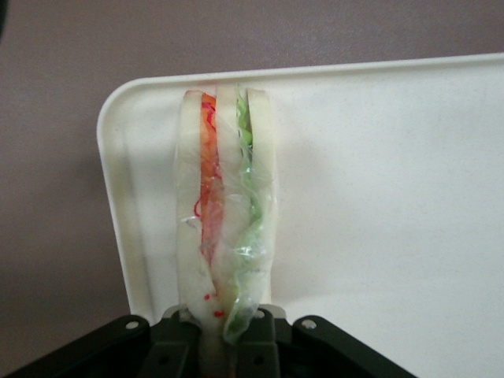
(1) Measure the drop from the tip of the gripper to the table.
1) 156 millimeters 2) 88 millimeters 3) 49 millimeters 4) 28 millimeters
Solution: 3) 49 millimeters
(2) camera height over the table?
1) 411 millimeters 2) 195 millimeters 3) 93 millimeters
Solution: 2) 195 millimeters
